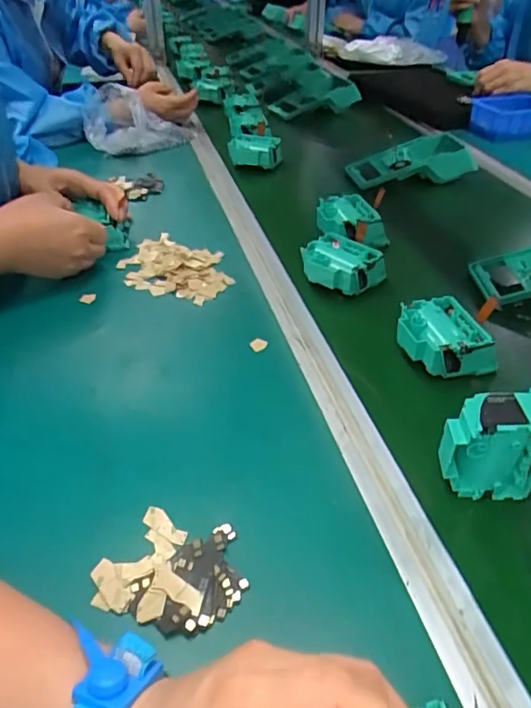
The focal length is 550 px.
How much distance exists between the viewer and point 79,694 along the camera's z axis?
0.239 metres

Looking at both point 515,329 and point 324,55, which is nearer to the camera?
point 515,329

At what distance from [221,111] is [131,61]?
240 mm

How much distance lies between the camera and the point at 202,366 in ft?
1.818

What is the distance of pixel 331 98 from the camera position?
44.25 inches

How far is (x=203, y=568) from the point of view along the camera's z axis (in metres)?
0.346

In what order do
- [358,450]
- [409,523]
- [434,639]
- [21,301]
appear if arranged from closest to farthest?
[434,639] → [409,523] → [358,450] → [21,301]

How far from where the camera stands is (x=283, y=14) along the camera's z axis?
2071mm

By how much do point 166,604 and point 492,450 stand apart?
0.231 metres

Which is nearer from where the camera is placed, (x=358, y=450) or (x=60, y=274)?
(x=358, y=450)

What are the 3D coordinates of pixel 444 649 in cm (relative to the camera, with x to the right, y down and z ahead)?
(10.1, 16.6, 31.2)

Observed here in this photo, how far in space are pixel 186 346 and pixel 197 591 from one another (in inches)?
10.99

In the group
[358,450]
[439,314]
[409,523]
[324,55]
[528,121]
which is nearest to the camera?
[409,523]

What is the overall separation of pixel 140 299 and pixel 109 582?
1.097 feet

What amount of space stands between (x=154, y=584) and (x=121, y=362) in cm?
26.7

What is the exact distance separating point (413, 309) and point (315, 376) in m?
0.113

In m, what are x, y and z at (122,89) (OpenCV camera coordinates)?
(-0.238, -0.440, 0.921)

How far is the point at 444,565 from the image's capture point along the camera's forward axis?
35.5 cm

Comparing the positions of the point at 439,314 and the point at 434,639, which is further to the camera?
the point at 439,314

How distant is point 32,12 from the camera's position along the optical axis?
113.4 centimetres

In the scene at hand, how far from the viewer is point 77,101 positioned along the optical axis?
101.8 cm

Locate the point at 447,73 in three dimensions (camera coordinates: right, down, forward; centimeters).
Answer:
(40.3, -61.9, 122.2)

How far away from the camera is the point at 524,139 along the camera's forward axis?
1000 mm
